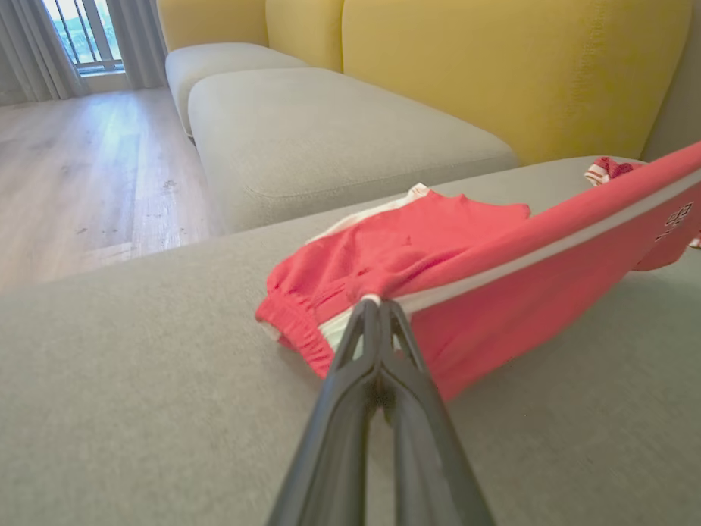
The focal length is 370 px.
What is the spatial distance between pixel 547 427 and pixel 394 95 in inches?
38.78

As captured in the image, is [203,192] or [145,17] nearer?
[203,192]

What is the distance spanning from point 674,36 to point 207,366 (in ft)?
3.159

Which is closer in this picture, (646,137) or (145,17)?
(646,137)

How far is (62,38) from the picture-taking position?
283.2cm

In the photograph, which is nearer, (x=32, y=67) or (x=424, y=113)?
(x=424, y=113)

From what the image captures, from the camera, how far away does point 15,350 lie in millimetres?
273

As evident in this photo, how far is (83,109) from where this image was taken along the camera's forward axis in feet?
8.490

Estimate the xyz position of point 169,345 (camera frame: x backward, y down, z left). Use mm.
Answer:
(-262, 58, 126)

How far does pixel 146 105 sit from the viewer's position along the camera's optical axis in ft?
8.552

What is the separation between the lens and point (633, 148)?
2.560 ft

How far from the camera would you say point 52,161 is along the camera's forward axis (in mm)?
1747

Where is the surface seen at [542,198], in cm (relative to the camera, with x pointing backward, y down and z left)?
(-43.3, -7.8, -23.1)

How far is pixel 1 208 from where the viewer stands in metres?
1.352

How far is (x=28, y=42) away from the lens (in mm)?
2698

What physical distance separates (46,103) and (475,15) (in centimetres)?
323.2

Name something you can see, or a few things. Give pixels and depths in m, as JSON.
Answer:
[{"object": "yellow backrest", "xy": [511, 61], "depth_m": 0.754}]

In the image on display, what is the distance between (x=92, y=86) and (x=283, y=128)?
311.5cm
